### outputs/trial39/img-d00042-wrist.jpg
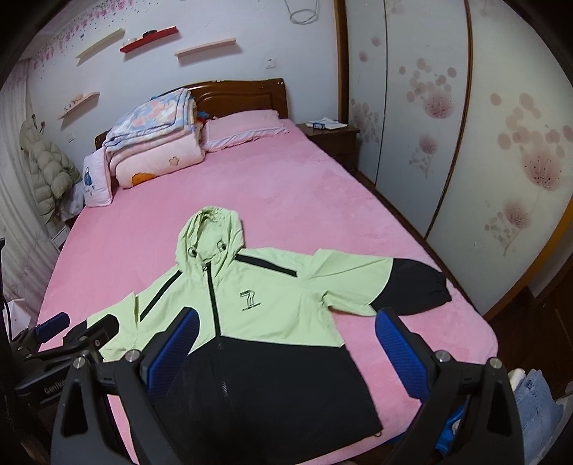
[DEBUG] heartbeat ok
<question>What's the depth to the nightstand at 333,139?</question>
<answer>160.5cm or so.</answer>
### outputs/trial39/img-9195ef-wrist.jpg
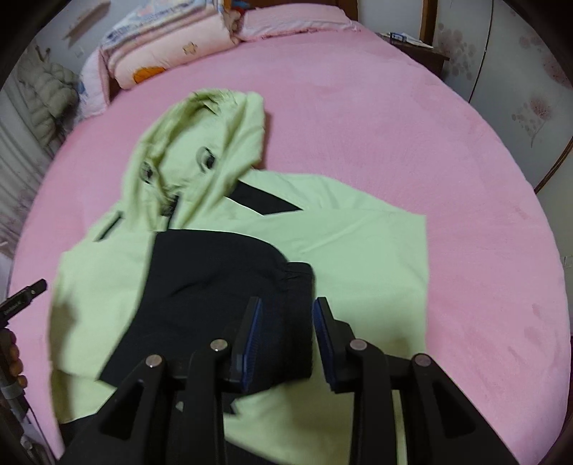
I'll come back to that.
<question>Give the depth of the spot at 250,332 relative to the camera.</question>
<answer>Looks like 8.6cm.</answer>
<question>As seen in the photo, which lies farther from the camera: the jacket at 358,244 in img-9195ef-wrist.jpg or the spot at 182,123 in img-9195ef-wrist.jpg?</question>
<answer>That's the spot at 182,123 in img-9195ef-wrist.jpg.</answer>
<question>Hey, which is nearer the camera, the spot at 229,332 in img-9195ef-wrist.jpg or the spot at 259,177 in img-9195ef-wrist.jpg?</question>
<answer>the spot at 229,332 in img-9195ef-wrist.jpg</answer>
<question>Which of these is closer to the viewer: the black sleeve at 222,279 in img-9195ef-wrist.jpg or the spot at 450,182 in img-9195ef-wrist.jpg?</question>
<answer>That's the black sleeve at 222,279 in img-9195ef-wrist.jpg.</answer>
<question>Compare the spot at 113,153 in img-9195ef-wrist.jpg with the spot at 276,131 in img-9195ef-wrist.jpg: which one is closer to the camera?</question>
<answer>Pretty sure it's the spot at 276,131 in img-9195ef-wrist.jpg.</answer>
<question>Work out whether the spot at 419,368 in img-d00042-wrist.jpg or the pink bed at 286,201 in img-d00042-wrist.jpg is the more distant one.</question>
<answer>I'd go with the pink bed at 286,201 in img-d00042-wrist.jpg.</answer>
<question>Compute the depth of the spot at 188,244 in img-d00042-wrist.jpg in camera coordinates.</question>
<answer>Estimated at 66.1cm.</answer>
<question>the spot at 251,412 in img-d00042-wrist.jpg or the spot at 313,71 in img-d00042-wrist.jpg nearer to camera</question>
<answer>The spot at 251,412 in img-d00042-wrist.jpg is nearer the lens.</answer>
